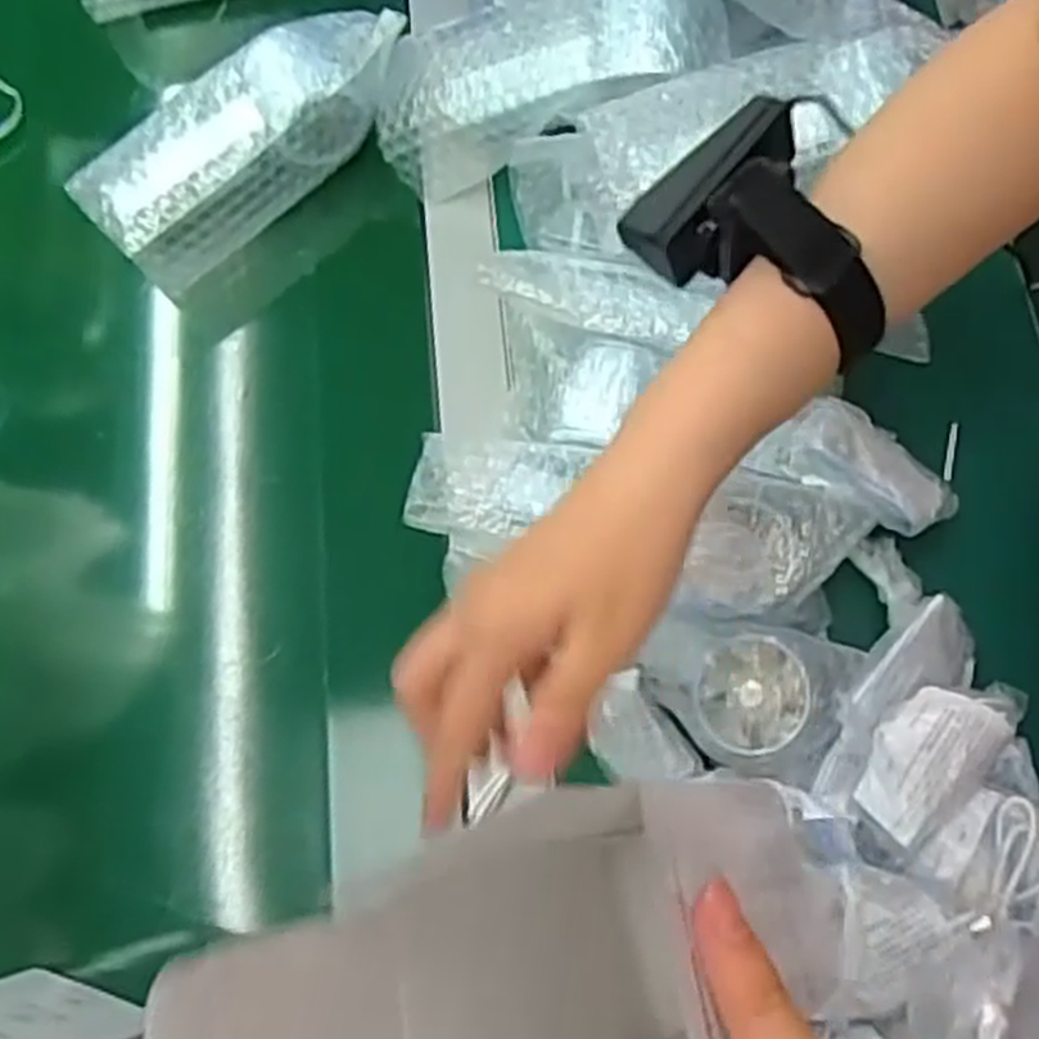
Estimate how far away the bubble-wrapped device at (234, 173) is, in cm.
59.0
